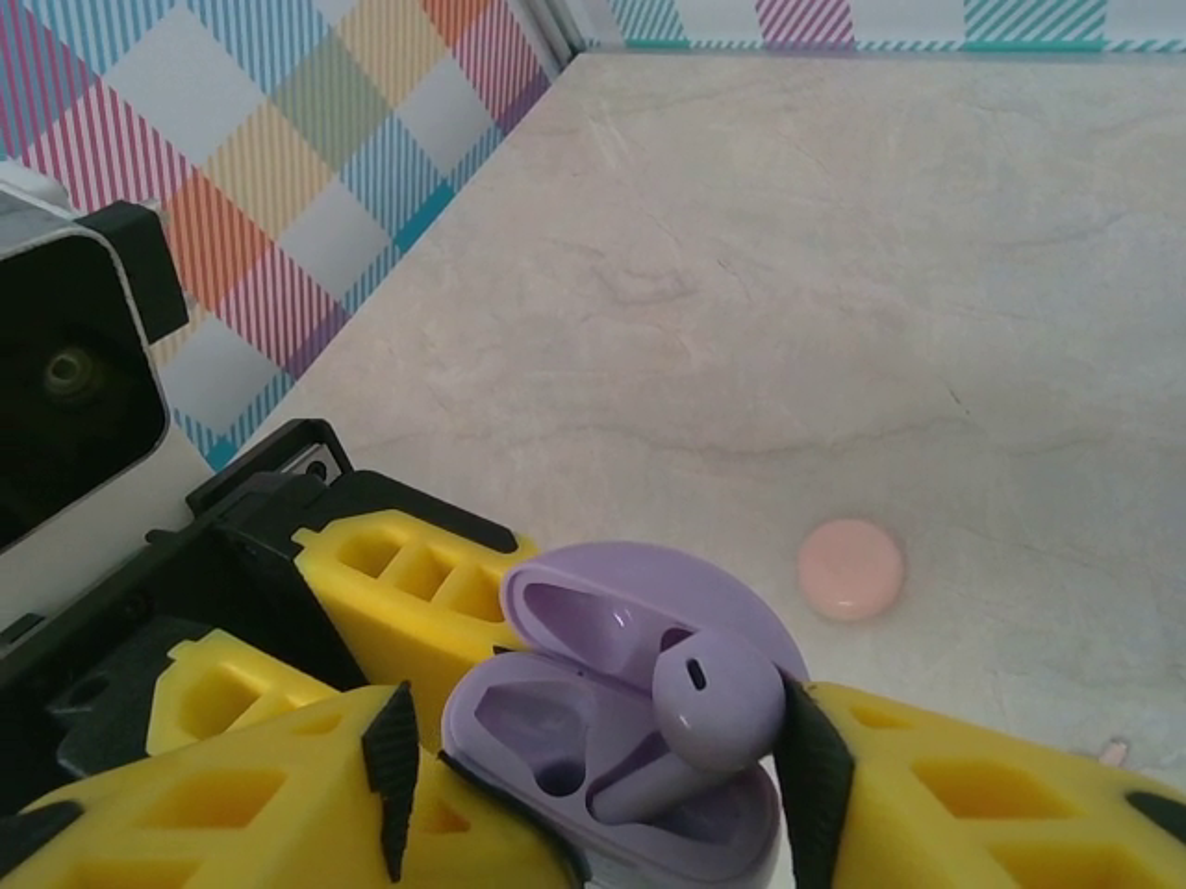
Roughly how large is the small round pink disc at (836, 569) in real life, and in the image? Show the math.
Physical span ≈ 4.8 cm
Endpoints: (797, 569), (903, 569)
Span in pixels = 903 − 797 = 106 px
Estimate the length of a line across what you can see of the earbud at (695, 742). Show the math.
Physical span ≈ 2.4 cm
Endpoints: (663, 812), (744, 639)
Span in pixels = √((744 − 663)² + (812 − 639)²) = 191 px
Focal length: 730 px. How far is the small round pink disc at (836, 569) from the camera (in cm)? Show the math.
Depth = focal length × physical span ÷ span in pixels = 730 × 4.8 ÷ 106 = 33.1 cm
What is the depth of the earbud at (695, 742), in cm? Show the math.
Depth = focal length × physical span ÷ span in pixels = 730 × 2.4 ÷ 191 = 9.2 cm
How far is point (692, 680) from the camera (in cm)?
8.5
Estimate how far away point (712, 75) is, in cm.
63.0
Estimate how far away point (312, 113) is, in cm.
65.4
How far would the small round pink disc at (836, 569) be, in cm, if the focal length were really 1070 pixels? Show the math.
Depth = focal length × physical span ÷ span in pixels = 1070 × 4.8 ÷ 106 = 48.5 cm
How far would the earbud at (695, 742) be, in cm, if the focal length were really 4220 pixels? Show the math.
Depth = focal length × physical span ÷ span in pixels = 4220 × 2.4 ÷ 191 = 53.0 cm
